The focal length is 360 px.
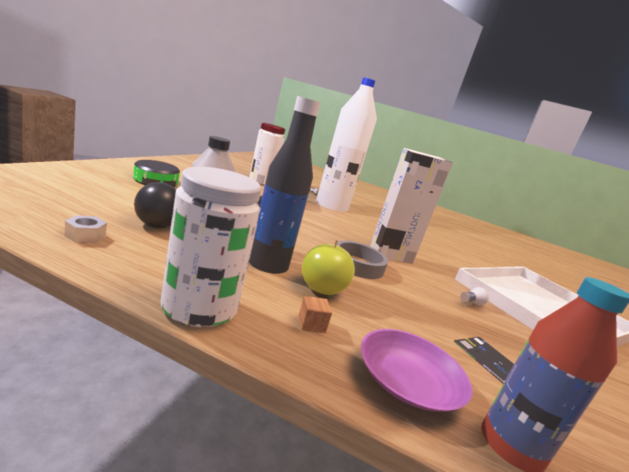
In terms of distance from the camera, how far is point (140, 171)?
27.32 inches

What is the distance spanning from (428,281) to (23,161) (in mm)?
1603

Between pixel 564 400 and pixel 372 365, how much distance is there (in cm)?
15.6

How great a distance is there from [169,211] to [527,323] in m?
0.56

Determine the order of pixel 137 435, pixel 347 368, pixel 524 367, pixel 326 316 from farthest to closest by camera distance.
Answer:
pixel 137 435, pixel 326 316, pixel 347 368, pixel 524 367

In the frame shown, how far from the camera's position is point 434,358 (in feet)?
1.29

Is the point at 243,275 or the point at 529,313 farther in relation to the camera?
the point at 529,313

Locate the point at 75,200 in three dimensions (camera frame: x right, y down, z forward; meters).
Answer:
(-0.363, -0.053, 0.553)

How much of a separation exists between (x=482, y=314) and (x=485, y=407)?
228mm

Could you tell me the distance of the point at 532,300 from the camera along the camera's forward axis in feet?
2.19

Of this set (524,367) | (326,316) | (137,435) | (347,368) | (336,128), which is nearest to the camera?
(524,367)

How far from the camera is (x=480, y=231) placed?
1130mm

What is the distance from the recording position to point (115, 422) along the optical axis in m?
1.00

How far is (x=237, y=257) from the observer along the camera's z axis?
33.9 centimetres

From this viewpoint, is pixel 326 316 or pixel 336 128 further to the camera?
pixel 336 128

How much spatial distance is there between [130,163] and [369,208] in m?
0.61

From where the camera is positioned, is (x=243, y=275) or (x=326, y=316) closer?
(x=243, y=275)

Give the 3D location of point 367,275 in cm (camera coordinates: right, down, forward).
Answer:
(8.3, 6.2, 56.8)

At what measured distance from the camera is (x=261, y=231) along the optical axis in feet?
1.60

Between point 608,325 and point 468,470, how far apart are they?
0.15m

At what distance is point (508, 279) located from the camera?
0.75 m

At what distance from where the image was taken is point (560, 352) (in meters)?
0.27

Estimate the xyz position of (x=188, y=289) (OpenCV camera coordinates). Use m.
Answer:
(-0.116, 0.049, 0.334)
